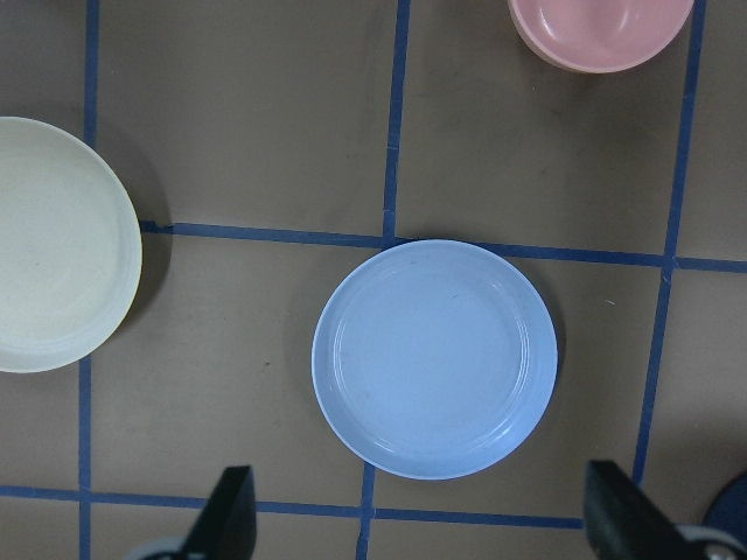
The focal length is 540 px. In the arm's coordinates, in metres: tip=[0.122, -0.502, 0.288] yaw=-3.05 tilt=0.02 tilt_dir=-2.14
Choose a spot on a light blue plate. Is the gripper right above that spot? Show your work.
Light blue plate: at (434, 355)
Spot straight below the gripper: (387, 321)
Offset right in the picture ~ 0.040 m
Offset up in the picture ~ -0.030 m
Picture right, in the arm's axes = (cos(yaw), sin(yaw)) = (cos(-3.05), sin(-3.05)) = (-0.996, -0.091)
Picture up, in the arm's axes = (-sin(yaw), cos(yaw)) = (0.091, -0.996)
Move = offset right * picture right + offset up * picture up = 0.040 * (-0.996, -0.091) + (-0.030) * (0.091, -0.996) = (-0.043, 0.026) m
New position = tip + move = (0.122, -0.502) + (-0.043, 0.026) = (0.079, -0.476) m
Length of the move = sqrt((-0.043)**2 + 0.026**2) = 0.050 m
Lined up (within 0.02 m)? 0.050 >= 0.02, so no
